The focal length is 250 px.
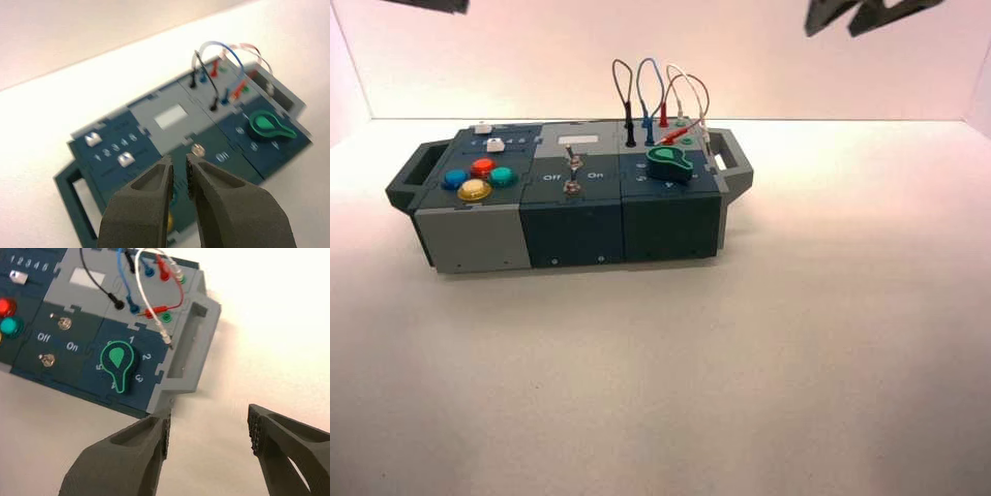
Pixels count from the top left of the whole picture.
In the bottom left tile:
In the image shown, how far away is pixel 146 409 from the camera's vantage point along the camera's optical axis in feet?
1.015

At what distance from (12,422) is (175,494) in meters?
0.290

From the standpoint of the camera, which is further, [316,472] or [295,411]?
[295,411]

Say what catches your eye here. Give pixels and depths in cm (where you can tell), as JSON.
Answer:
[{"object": "green knob", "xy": [119, 362], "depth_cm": 30.8}, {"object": "green socket", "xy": [165, 319]}]

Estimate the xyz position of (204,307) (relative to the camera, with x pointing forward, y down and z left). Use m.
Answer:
(0.321, -0.084, -0.052)

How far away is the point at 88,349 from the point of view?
13.60 inches

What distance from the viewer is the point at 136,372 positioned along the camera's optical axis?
1.058 feet

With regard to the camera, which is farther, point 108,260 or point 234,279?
point 234,279

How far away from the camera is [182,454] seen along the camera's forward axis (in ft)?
1.207

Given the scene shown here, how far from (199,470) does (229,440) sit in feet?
0.203

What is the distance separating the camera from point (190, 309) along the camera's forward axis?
327 mm

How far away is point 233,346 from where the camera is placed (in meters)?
0.391

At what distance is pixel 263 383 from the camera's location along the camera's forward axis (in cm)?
36.7

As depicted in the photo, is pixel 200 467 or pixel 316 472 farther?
pixel 200 467

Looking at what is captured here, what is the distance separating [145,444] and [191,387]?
0.704 ft

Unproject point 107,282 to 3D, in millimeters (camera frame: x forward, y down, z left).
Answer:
(363, -125, 79)

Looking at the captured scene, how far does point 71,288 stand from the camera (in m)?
0.374

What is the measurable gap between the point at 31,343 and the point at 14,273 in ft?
0.358
